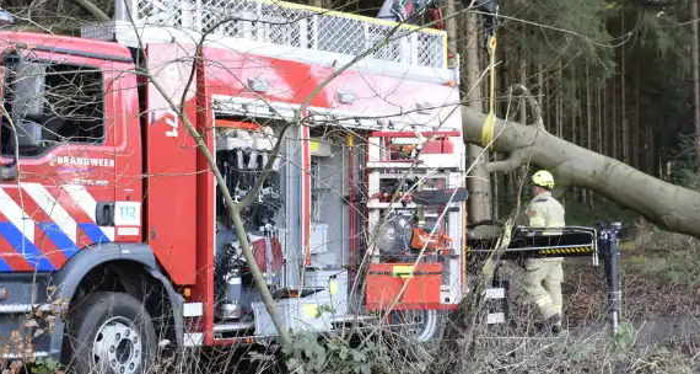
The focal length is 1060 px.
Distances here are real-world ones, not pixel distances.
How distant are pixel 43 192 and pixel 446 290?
374cm

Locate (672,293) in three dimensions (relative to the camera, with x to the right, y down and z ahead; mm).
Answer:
(3743, 1242, 12042)

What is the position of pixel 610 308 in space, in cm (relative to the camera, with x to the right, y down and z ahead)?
(227, 106, 910)

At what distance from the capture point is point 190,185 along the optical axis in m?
8.11

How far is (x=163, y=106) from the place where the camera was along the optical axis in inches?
309

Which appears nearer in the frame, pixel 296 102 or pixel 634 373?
pixel 634 373

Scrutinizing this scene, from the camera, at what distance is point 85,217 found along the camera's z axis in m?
7.42

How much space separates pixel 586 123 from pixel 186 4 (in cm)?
3199

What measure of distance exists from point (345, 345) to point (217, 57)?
3.16 metres

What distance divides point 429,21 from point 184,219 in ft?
18.1

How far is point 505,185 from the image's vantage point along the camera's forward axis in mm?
29981

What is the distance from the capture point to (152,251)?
25.3 ft

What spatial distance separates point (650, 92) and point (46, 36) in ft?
112

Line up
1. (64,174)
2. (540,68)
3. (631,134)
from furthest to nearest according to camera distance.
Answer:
(631,134) → (540,68) → (64,174)

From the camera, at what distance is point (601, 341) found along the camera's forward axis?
262 inches

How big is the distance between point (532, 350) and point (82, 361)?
295cm

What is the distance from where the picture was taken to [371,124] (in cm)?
905

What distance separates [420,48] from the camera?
1006 centimetres

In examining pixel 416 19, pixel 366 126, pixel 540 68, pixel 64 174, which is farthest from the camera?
pixel 540 68

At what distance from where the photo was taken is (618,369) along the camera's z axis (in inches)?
262

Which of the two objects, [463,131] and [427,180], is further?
[463,131]

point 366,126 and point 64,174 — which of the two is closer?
point 64,174

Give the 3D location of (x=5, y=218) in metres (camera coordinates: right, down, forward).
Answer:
(-2.15, 0.19, 7.05)
